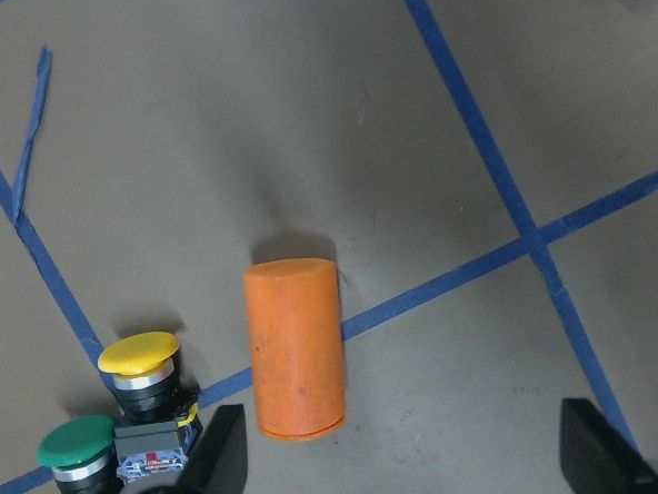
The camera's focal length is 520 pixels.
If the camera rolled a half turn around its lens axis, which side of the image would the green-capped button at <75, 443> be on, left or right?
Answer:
right
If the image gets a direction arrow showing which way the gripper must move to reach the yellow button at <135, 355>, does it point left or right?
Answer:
left
